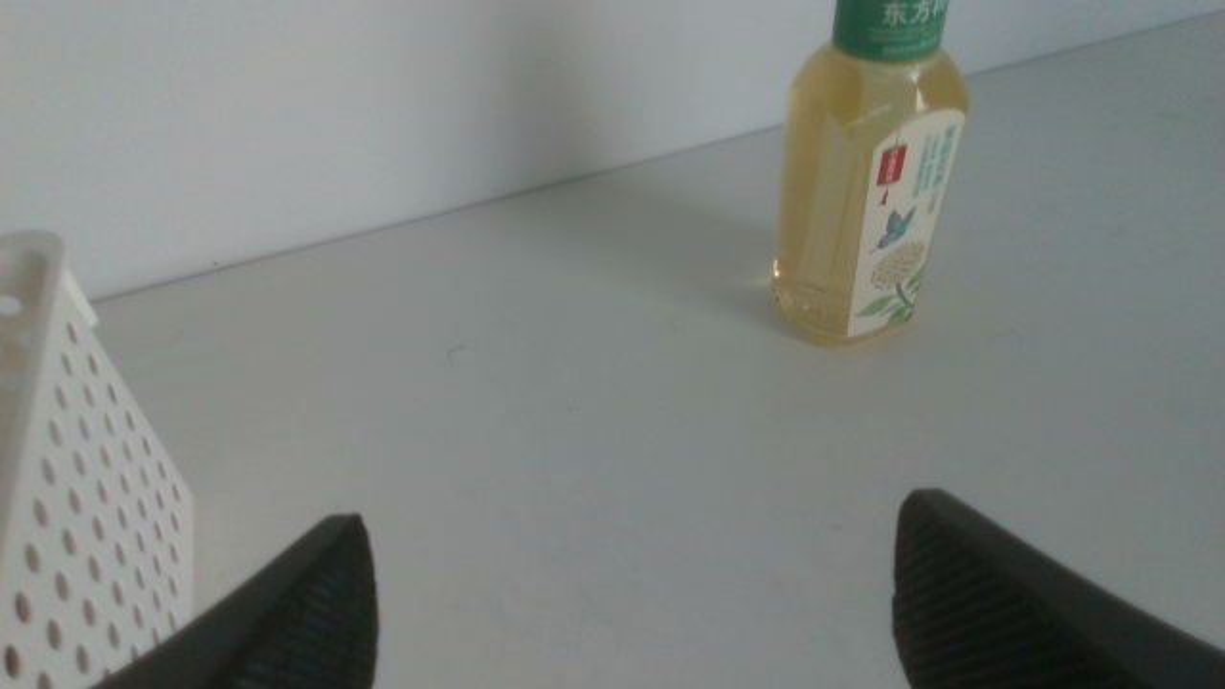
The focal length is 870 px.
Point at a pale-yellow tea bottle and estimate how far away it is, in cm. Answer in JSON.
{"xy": [877, 104], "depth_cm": 33.4}
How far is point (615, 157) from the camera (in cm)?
55.9
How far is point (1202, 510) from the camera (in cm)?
35.8
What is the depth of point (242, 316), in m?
0.494
